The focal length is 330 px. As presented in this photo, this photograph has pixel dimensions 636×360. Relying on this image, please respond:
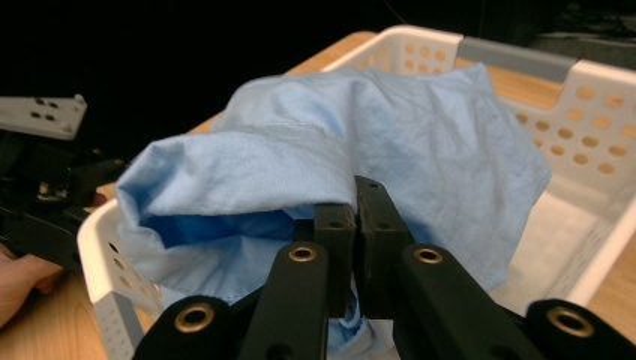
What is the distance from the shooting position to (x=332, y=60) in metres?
0.433

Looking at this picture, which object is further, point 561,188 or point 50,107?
point 561,188

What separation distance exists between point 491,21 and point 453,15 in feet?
0.429

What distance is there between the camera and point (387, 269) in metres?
0.076

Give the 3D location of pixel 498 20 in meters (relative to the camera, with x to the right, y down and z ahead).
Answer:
(0.646, -0.569, 1.153)

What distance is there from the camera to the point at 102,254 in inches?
6.82

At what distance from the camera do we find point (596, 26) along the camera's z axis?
57.24 inches

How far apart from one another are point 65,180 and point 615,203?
36.0 centimetres

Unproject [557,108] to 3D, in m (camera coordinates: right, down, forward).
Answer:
(0.162, -0.048, 0.219)

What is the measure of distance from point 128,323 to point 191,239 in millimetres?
76

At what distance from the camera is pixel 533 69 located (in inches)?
8.62

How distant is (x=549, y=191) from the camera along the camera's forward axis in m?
0.235

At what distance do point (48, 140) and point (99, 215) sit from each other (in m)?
0.061

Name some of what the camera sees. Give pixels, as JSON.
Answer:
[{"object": "blue cloth", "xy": [360, 126]}]

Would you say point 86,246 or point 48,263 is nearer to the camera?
point 86,246

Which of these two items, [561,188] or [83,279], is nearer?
[561,188]

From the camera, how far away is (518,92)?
0.320m

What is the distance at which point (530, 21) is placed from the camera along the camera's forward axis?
1.307m
